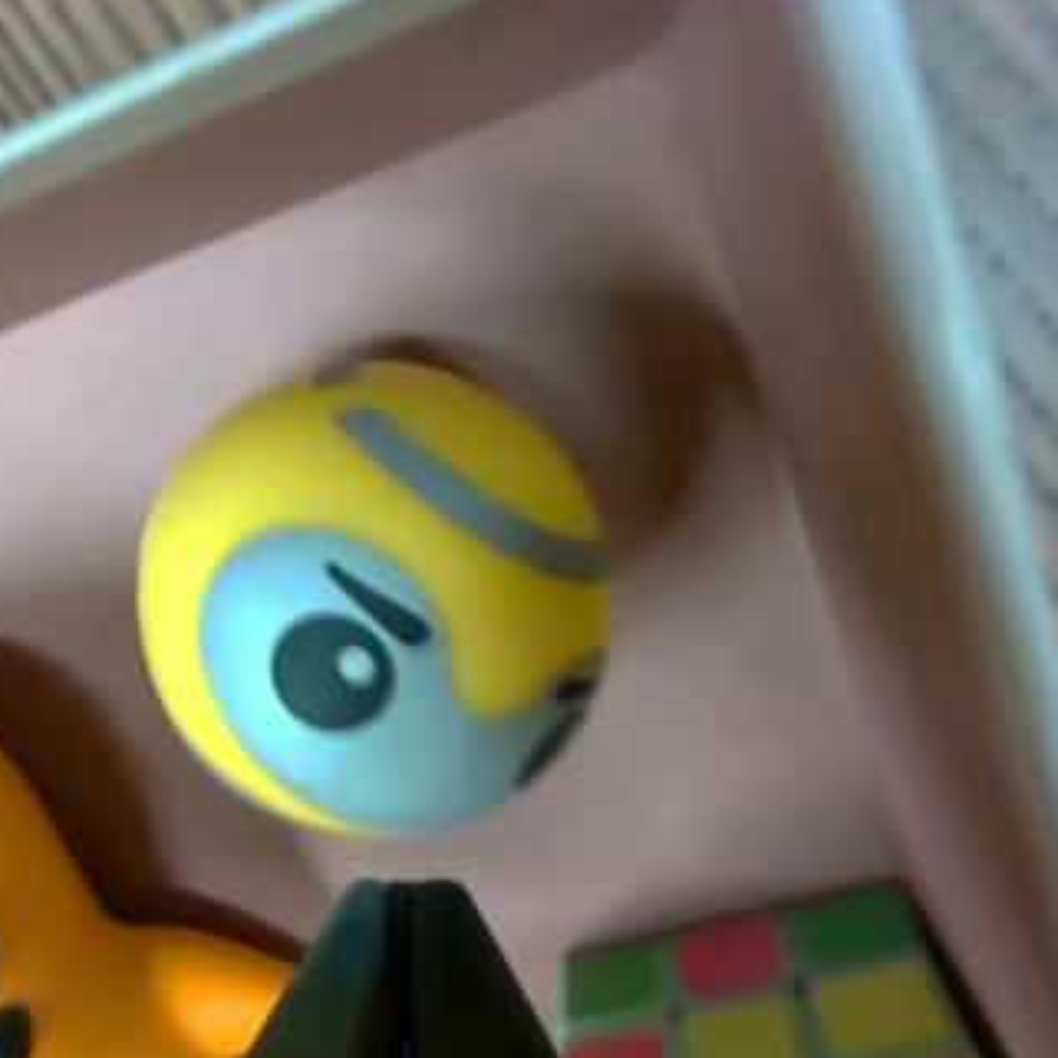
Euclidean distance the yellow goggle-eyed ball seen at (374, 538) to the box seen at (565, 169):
0.07 metres.
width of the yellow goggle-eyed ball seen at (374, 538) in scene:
0.05 metres.
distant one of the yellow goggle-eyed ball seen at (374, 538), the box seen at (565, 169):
The box.
